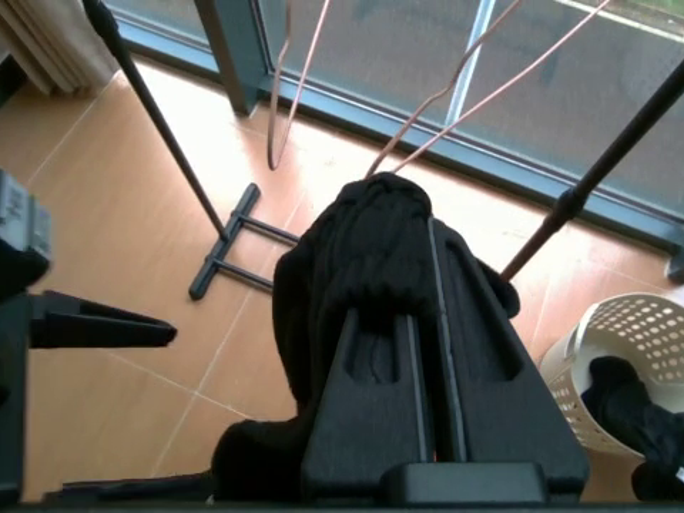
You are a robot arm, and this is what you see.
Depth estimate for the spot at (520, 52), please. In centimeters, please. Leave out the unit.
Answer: 110.2
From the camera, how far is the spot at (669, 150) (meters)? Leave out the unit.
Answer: 1.157
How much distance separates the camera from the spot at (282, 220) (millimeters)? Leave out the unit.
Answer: 1457
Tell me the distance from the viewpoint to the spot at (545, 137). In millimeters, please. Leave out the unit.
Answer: 1312
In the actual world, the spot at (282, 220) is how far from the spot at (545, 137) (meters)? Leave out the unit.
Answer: 0.826
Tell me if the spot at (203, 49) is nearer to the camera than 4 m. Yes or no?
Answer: Yes.
